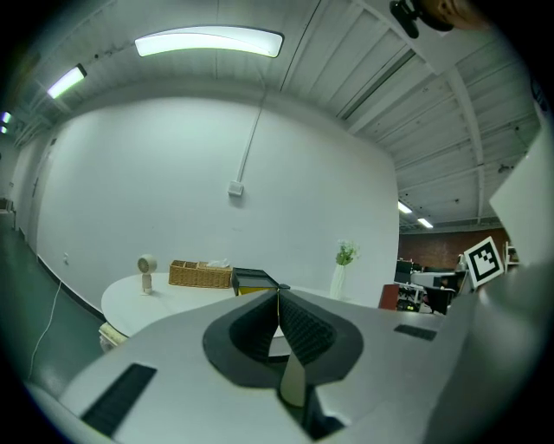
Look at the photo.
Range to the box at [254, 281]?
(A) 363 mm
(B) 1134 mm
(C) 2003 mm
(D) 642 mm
(D) 642 mm
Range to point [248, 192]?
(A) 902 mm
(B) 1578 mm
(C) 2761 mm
(A) 902 mm
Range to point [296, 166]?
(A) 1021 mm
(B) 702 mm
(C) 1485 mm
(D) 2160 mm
(A) 1021 mm
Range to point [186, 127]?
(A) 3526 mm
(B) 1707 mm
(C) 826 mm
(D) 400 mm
(C) 826 mm
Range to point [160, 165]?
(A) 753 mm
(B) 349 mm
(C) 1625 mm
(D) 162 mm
(A) 753 mm
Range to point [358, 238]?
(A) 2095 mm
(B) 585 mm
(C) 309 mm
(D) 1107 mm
(D) 1107 mm
